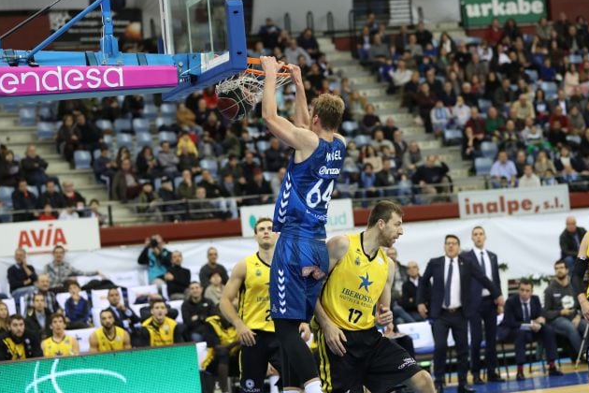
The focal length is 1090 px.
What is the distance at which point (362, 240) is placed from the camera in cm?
844

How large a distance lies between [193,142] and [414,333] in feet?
29.2

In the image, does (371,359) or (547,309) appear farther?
(547,309)

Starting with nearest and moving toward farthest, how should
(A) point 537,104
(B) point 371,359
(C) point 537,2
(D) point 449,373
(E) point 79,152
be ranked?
(B) point 371,359 → (D) point 449,373 → (E) point 79,152 → (A) point 537,104 → (C) point 537,2

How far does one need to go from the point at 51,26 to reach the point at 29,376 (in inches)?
575

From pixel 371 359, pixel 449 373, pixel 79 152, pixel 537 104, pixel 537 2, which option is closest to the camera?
pixel 371 359

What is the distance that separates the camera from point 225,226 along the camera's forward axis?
21.7m

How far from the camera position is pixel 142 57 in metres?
9.91

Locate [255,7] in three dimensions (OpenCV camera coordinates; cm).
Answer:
(-108, -524, 3045)

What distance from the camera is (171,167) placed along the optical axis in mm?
22649

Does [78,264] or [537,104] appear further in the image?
[537,104]

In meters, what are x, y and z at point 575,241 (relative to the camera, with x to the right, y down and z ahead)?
(5.12, 0.83, 19.92)

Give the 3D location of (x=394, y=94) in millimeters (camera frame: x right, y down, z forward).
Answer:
(2638, -2688, 29015)

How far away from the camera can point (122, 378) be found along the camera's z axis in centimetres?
1450

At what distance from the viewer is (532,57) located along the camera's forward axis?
30.4m

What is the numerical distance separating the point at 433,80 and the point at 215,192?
844 cm

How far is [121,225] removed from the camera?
70.4 feet

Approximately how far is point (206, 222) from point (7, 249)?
4.23 m

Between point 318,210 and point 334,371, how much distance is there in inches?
50.8

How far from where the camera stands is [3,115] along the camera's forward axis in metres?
25.5

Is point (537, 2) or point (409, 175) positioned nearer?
point (409, 175)

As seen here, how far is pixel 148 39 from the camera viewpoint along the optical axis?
26705mm

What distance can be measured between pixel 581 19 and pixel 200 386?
21.2 metres
